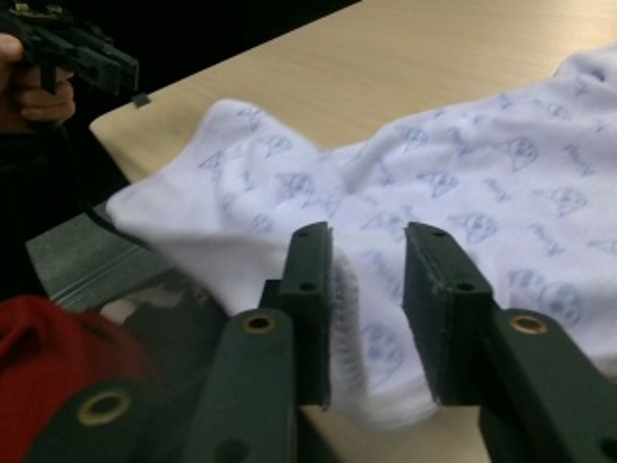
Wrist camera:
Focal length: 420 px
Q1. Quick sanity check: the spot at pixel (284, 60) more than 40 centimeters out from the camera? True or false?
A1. True

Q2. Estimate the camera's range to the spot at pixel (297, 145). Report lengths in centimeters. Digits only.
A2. 35.2

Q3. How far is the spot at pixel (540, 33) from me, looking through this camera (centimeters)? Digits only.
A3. 46.3

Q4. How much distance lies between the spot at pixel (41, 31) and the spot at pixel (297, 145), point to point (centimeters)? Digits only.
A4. 23.3

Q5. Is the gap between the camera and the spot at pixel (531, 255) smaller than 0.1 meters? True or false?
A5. False

